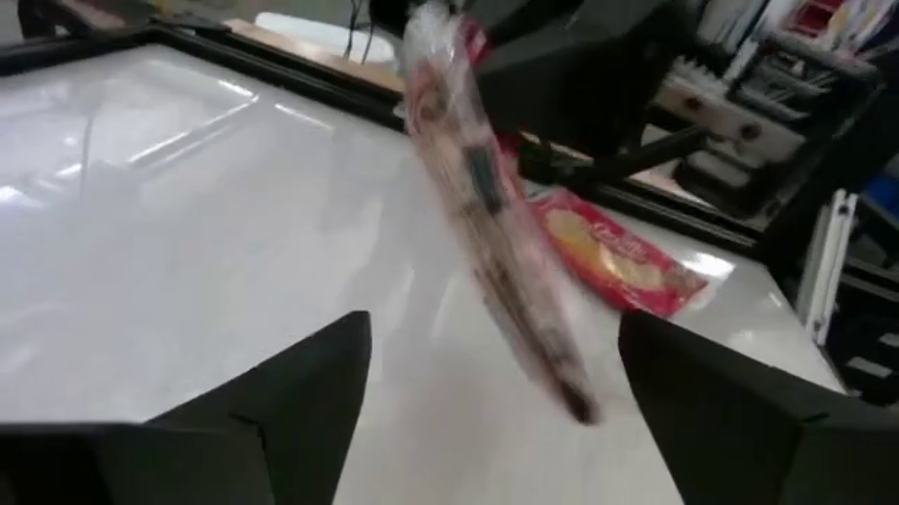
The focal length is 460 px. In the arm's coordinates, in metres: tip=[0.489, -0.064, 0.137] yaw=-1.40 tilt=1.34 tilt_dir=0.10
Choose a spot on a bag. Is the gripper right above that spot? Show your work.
Bag: pixel (483, 211)
Spot straight below the gripper: (495, 336)
Offset right in the picture ≈ -0.010 m
Offset up in the picture ≈ 0.012 m
Picture right, in the arm's axes = (cos(yaw), sin(yaw)) = (cos(-1.40), sin(-1.40)) = (0.170, -0.985)
Picture up, in the arm's axes = (-sin(yaw), cos(yaw)) = (0.985, 0.170)
Move = offset right × picture right + offset up × picture up = -0.010 × (0.170, -0.985) + 0.012 × (0.985, 0.170) = (0.010, 0.012) m
New position = tip + move = (0.489, -0.064) + (0.010, 0.012) = (0.499, -0.052) m
Length of the move = √(0.010² + 0.012²) = 0.016 m
Lined up (within 0.02 m)? 0.016 < 0.02, so yes
